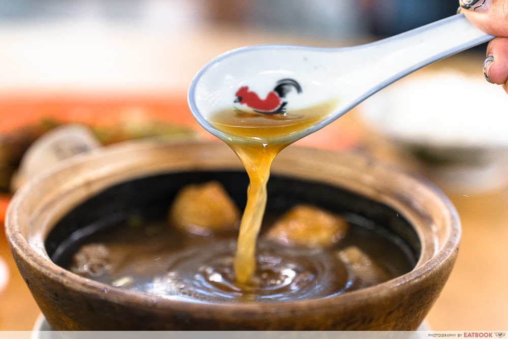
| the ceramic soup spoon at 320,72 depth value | 28.8 cm |
